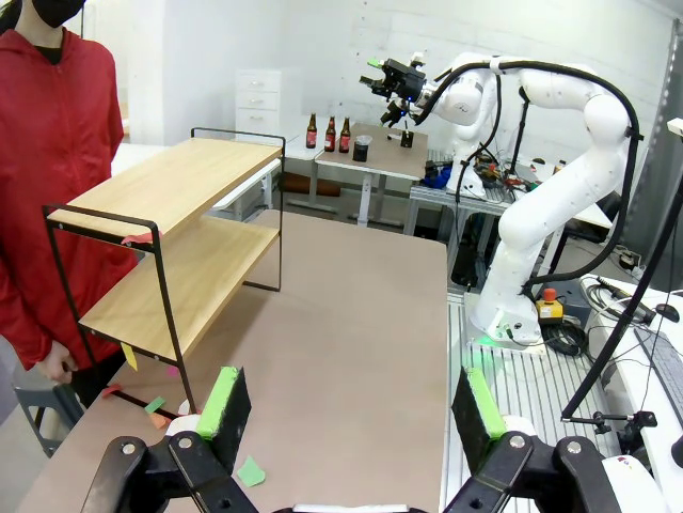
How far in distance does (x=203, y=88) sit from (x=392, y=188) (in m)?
2.019

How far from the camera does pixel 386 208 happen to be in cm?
357.3

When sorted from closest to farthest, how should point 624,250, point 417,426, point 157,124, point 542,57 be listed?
1. point 417,426
2. point 157,124
3. point 542,57
4. point 624,250

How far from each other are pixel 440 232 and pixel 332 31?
2.132m

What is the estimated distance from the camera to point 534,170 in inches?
97.60

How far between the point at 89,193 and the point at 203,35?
79.06 inches

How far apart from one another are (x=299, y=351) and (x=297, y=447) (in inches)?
8.53

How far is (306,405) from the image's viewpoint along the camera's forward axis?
24.76 inches

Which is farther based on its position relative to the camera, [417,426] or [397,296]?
[397,296]

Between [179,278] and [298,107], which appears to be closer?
[179,278]

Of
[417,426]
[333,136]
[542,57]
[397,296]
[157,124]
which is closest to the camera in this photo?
[417,426]

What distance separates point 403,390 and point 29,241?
72.2 cm

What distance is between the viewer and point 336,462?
540 mm

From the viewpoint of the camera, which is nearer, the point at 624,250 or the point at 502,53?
the point at 502,53

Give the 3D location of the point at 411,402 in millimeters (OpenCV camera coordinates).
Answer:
(111, 246, 656)

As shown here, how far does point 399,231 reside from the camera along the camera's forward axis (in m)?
3.246

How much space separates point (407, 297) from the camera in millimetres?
926

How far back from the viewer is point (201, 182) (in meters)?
0.527

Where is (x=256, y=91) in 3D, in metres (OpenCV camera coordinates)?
(-0.527, -0.980, 2.022)

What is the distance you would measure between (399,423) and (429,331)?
25.8 cm

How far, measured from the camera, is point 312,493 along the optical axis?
490 millimetres

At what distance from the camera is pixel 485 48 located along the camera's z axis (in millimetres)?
3031

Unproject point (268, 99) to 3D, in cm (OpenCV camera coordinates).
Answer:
(-45.8, -92.9, 204.2)
